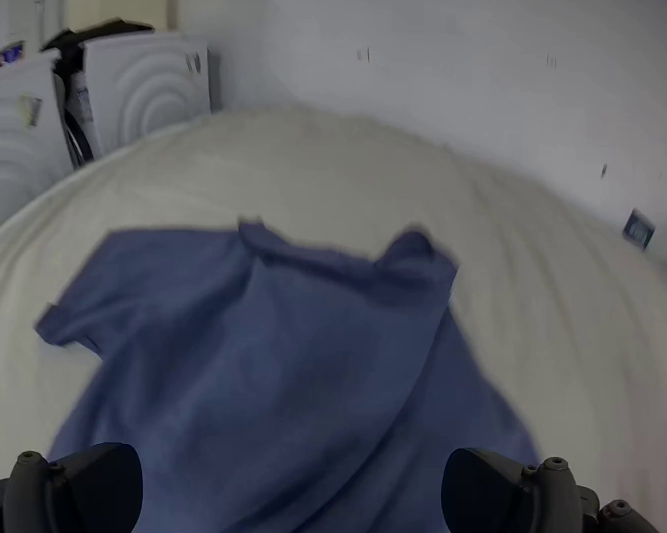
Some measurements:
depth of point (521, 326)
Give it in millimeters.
252 mm.
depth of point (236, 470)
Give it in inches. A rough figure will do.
5 in.
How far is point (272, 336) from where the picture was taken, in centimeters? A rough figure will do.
18 cm.
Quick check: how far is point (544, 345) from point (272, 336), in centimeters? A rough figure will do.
27 cm.
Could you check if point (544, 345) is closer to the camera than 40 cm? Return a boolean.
True
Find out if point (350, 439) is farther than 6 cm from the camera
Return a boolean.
True
